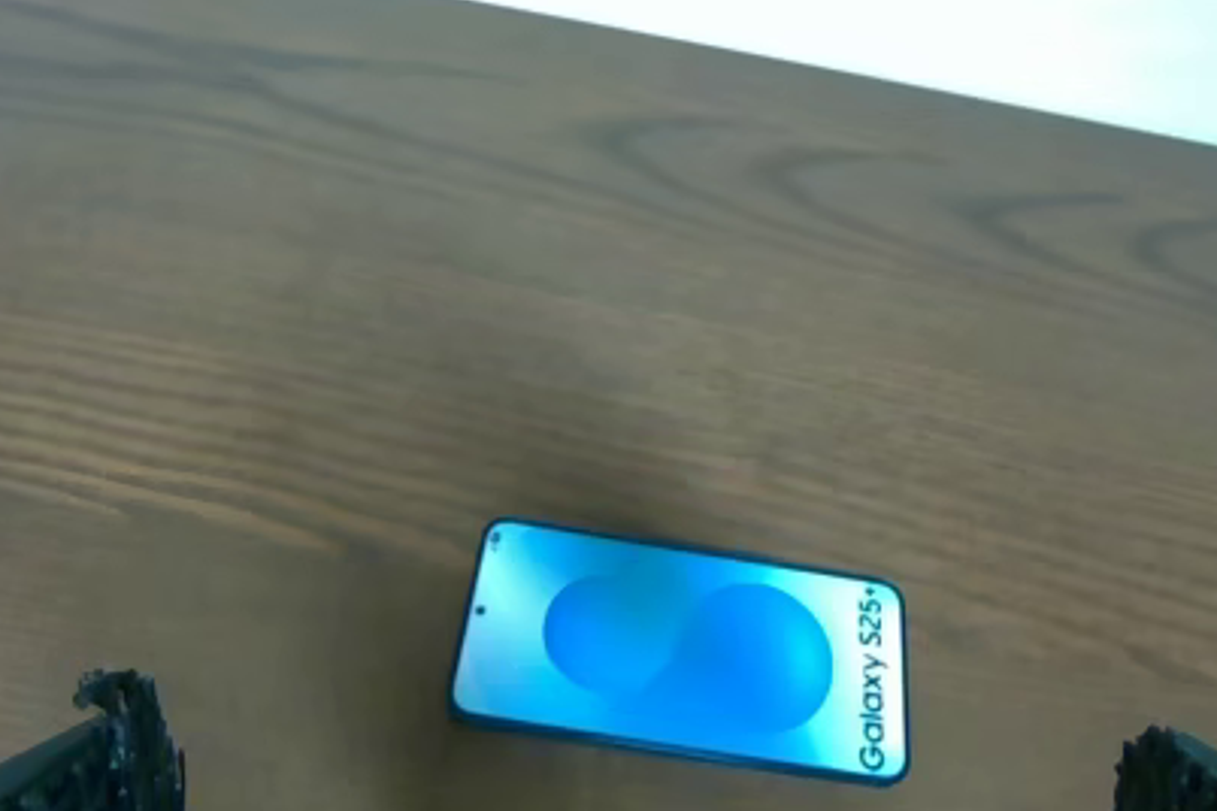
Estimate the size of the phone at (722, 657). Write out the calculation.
Actual span ≈ 15.4 cm
Edges: (469, 617), (902, 686)
Apparent span = √((902 - 469)² + (686 - 617)²) = 438 px
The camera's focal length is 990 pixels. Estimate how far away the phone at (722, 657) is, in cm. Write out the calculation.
Depth = focal length · actual span / apparent span = 990 · 15.4 / 438 = 34.8 cm
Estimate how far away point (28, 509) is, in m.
0.34
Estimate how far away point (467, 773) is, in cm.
31.5
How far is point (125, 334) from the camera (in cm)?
39.1
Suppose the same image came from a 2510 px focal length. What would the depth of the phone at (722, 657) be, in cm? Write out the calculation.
Depth = focal length · actual span / apparent span = 2510 · 15.4 / 438 = 88.3 cm
